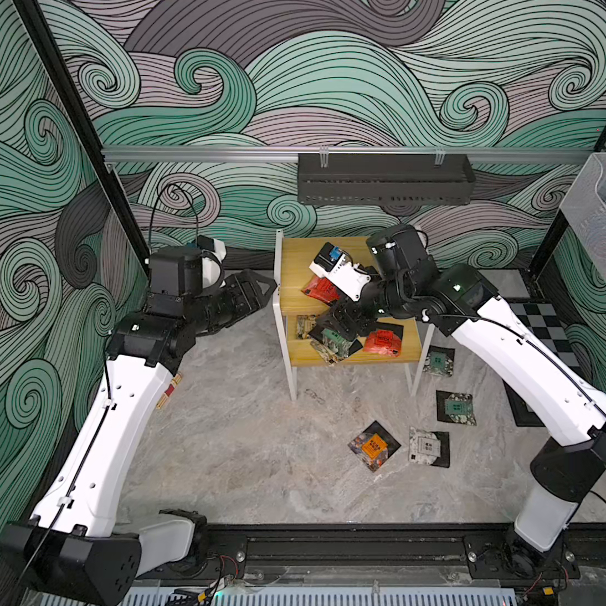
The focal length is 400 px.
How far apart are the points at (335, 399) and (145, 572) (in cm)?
52.4
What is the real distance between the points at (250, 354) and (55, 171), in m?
0.590
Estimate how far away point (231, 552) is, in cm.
74.8
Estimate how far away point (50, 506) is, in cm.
38.5
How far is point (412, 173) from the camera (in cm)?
97.0
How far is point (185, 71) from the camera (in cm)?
85.0
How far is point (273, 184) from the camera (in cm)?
107.0
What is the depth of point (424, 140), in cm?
96.7
